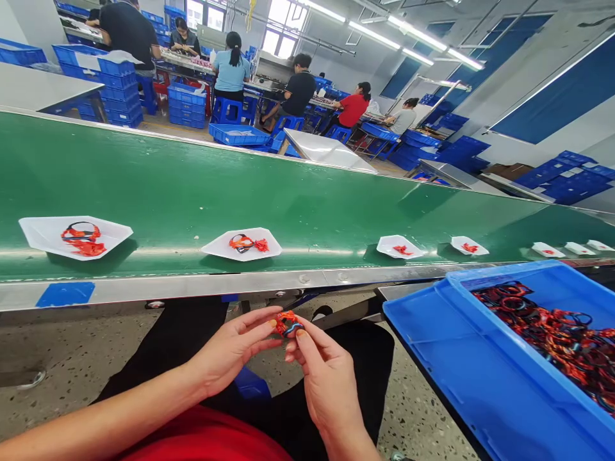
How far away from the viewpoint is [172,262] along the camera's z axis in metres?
0.28

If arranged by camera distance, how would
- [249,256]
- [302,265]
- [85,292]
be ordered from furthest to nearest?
1. [302,265]
2. [249,256]
3. [85,292]

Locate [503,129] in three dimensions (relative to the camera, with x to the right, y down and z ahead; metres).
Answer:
(5.546, -3.873, 7.111)

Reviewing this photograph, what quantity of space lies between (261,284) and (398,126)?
4.78 m

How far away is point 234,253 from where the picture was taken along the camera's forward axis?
1.062 ft

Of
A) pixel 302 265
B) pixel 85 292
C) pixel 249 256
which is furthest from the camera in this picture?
pixel 302 265

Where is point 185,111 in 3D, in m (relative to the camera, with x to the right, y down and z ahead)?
(-1.478, -1.926, 2.216)

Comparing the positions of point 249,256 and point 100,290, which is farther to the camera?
point 249,256

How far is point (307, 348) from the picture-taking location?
0.818ft

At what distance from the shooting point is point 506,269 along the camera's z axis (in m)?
0.39

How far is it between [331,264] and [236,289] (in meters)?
0.19

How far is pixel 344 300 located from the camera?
128.6 centimetres

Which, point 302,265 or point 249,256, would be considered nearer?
point 249,256

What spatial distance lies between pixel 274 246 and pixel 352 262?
181mm

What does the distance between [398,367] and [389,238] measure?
0.35m

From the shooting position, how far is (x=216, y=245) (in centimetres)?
30.7

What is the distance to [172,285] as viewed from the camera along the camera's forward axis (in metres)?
0.25

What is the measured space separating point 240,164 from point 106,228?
0.47 metres

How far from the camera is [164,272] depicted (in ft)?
0.85

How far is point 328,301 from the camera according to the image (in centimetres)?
118.4

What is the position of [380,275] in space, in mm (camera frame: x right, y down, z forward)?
(142, 122, 440)

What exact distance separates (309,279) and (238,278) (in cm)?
12.0
